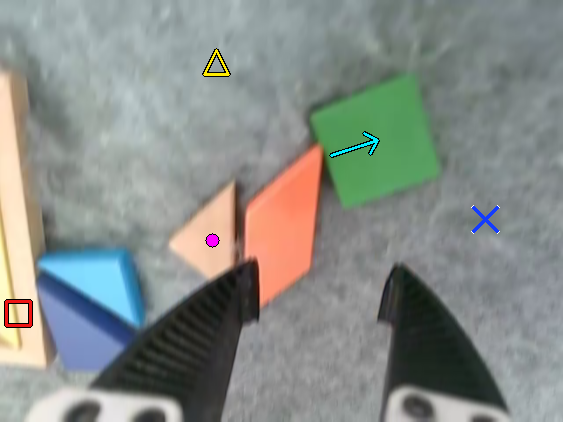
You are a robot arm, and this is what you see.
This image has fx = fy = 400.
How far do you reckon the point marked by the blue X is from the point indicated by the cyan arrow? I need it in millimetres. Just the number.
55
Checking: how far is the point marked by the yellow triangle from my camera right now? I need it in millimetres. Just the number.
135
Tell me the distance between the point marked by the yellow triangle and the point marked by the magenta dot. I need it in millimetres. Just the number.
65
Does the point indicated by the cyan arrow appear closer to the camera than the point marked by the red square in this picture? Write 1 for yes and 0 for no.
1
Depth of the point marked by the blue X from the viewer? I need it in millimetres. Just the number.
152
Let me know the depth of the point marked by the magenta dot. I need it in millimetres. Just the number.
153
